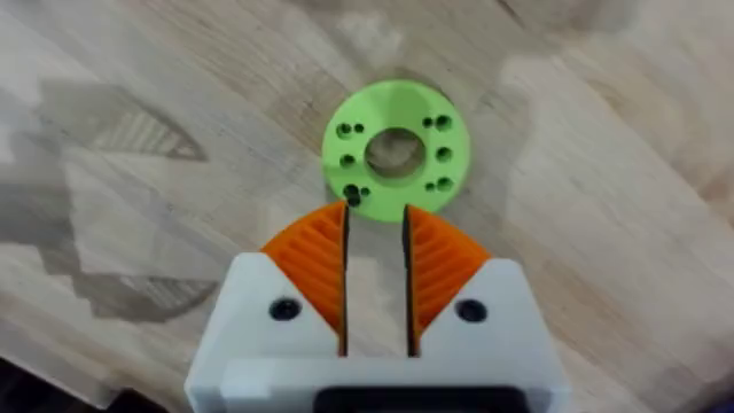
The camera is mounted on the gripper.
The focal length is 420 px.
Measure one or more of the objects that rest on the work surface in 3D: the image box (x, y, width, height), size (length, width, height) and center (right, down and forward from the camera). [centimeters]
green plastic ring: [322, 80, 148, 141]; [8.8, 8.5, 1.9]; [1.7, -3.5, 26.3] cm

